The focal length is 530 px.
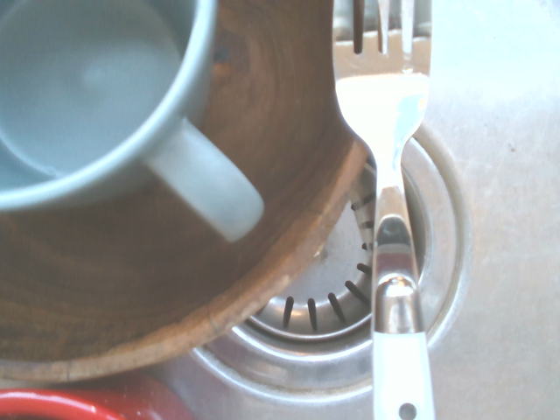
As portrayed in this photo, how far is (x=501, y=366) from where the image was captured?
20.7 centimetres

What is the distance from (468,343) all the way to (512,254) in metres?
0.039

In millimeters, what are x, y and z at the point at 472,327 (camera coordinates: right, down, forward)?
(74, 48, 208)

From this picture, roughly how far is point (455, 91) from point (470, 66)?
0.038 feet

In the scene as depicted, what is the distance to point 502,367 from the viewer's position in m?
0.207

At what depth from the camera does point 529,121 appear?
0.692 feet

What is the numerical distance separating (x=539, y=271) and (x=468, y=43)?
0.094 m

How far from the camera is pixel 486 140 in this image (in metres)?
0.211

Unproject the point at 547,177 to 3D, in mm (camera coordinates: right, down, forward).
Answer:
(104, -11, 210)

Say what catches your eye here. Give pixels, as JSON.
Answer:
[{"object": "fork", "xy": [389, 201]}, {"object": "drain", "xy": [332, 325]}, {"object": "wooden bowl", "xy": [176, 290]}]

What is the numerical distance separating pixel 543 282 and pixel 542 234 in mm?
19

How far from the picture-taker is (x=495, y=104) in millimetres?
211

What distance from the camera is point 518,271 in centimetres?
20.9

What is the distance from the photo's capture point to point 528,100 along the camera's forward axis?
0.211 metres

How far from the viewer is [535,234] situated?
21.0 centimetres
